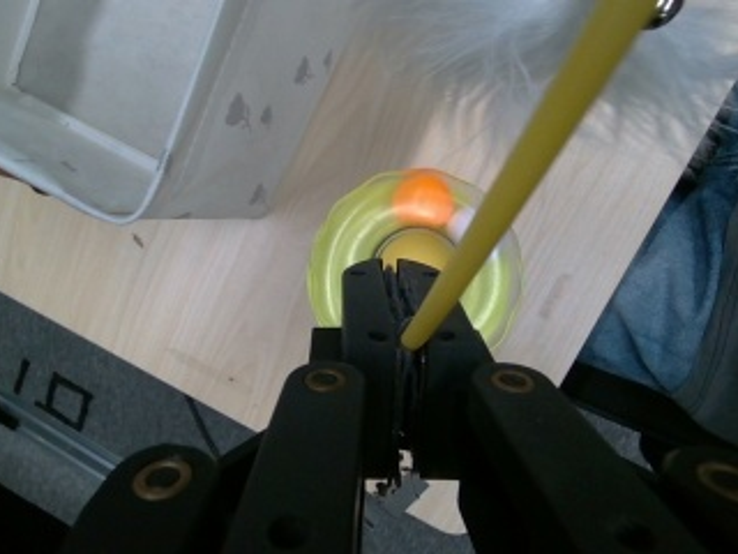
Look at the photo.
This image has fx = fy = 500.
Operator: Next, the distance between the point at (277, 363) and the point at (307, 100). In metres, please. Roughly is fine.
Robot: Roughly 0.22 metres
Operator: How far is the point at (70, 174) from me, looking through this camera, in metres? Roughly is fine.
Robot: Roughly 0.28 metres
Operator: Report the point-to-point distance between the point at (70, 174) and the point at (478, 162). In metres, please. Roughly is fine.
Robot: Roughly 0.28 metres
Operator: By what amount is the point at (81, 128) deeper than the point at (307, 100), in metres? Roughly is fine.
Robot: Roughly 0.06 metres
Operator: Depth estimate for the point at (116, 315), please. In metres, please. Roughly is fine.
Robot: Roughly 0.46 metres
